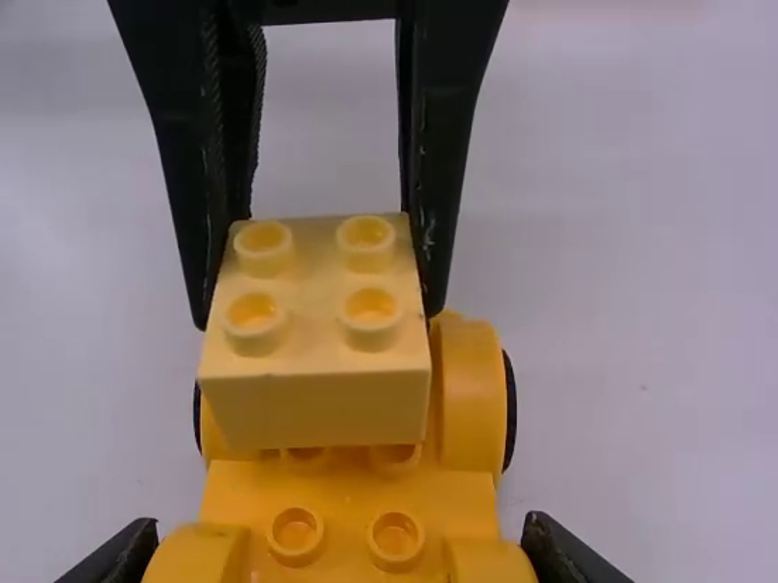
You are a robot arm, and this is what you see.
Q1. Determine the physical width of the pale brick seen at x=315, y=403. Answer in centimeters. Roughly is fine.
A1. The real-world width of the pale brick seen at x=315, y=403 is close to 3 cm.

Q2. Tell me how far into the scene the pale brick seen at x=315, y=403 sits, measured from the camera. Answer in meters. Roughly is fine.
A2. The pale brick seen at x=315, y=403 appears at a camera distance of 0.09 m.

